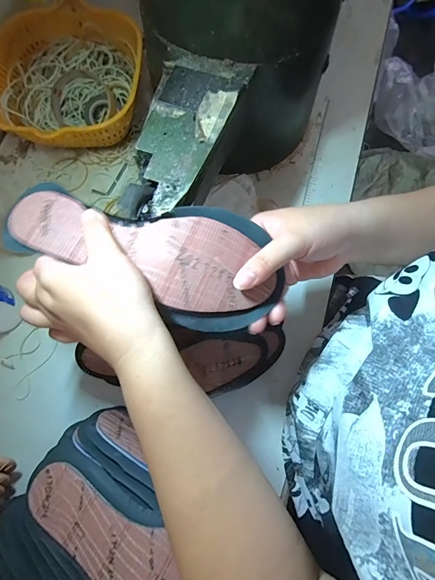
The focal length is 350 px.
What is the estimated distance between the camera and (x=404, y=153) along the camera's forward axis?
1271mm

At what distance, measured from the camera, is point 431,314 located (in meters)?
0.235

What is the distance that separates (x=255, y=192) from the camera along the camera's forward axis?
497 millimetres

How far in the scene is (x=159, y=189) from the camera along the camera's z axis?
11.89 inches

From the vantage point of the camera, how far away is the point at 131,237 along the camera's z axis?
0.283 meters

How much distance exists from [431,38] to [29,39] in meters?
1.562

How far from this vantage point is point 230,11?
283 millimetres

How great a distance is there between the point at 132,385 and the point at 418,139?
1412 mm

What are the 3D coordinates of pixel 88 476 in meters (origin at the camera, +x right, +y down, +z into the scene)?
(-0.126, 0.182, 0.355)

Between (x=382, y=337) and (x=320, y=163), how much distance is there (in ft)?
1.094

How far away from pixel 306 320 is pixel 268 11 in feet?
1.077

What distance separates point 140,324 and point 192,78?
24.2 cm

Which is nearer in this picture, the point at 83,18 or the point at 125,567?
the point at 125,567

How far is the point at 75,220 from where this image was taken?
0.967ft

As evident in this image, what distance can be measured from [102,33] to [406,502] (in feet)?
2.058

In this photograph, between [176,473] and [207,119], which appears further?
[207,119]

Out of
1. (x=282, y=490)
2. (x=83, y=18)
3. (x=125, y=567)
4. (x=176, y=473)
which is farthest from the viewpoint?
(x=83, y=18)

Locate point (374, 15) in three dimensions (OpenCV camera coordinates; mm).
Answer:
(263, -461, 561)

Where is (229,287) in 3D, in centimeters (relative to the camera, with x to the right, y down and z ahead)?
(1.0, -0.3, 28.7)

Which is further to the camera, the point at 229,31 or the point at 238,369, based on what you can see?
the point at 238,369

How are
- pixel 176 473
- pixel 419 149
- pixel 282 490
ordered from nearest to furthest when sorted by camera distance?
pixel 176 473
pixel 282 490
pixel 419 149

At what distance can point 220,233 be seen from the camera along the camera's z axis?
290 millimetres

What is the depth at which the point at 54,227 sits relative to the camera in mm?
294
